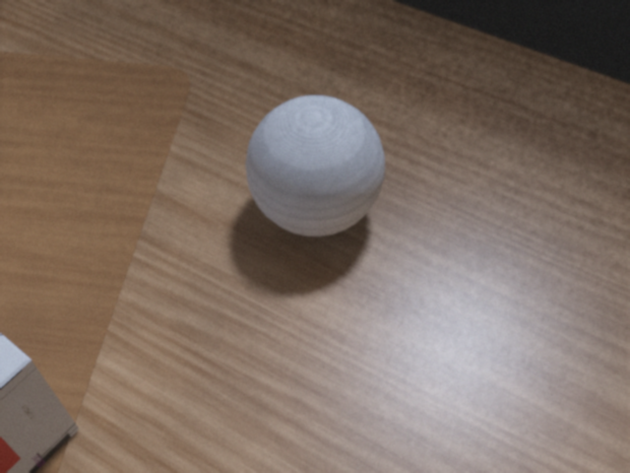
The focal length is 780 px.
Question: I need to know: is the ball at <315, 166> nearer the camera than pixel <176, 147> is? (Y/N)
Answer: Y

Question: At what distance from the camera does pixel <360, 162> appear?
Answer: The camera is 29.6 centimeters from pixel <360, 162>.

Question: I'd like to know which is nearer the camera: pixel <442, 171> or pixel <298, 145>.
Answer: Pixel <298, 145>, by the look of it.

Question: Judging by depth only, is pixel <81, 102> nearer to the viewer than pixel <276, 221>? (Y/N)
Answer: N

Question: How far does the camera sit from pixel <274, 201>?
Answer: The depth is 30.0 centimeters.

